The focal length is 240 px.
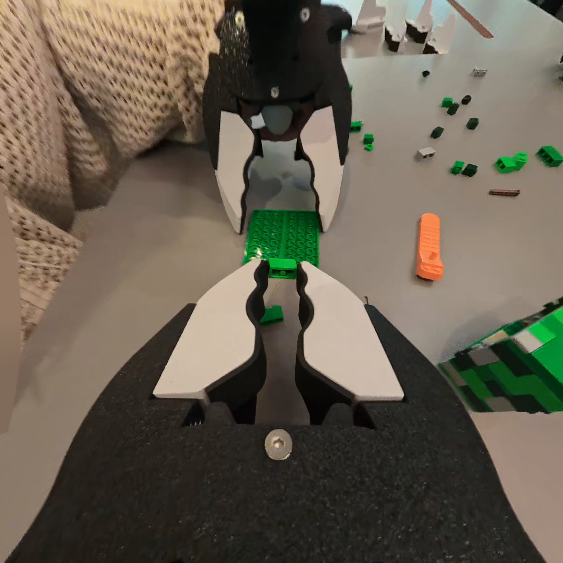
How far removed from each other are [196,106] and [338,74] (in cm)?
15.9

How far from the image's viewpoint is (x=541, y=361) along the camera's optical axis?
0.325ft

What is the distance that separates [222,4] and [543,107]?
15.63 inches

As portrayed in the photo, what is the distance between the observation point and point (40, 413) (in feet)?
0.513

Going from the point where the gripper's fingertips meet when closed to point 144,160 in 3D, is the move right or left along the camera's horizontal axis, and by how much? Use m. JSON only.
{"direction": "left", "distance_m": 0.168}

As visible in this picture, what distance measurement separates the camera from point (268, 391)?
0.517 feet

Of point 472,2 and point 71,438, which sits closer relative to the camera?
point 71,438

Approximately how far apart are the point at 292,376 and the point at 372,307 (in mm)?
92

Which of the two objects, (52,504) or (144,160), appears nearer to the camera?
(52,504)

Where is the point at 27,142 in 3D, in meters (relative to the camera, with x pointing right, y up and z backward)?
(-0.206, 0.113, -0.191)

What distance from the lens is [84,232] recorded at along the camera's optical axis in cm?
26.4

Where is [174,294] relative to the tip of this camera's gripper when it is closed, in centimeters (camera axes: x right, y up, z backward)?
(-8.9, -2.1, -5.3)

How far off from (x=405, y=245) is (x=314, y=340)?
0.173 meters

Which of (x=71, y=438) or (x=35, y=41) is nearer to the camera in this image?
(x=71, y=438)

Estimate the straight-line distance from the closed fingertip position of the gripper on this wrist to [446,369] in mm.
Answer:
128

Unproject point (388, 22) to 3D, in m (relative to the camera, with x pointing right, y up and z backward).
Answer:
(0.250, 0.605, -0.552)

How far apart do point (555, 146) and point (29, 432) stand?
0.540m

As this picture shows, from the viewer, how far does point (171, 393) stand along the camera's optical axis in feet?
0.205

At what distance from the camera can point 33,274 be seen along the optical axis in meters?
0.194

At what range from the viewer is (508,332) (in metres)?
0.153

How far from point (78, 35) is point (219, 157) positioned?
6.92 inches

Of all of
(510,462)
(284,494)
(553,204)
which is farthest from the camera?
(553,204)

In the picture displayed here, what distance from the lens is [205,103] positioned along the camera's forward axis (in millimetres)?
170

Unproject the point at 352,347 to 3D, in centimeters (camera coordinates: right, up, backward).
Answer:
(2.3, -2.1, -7.6)

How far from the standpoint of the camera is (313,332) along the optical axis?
0.265 feet

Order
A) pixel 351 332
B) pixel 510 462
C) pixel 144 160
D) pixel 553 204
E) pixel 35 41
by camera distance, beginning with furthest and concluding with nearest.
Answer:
1. pixel 144 160
2. pixel 553 204
3. pixel 35 41
4. pixel 510 462
5. pixel 351 332

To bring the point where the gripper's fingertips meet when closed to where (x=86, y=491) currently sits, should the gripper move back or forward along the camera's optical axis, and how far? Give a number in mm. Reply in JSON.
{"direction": "back", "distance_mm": 98}
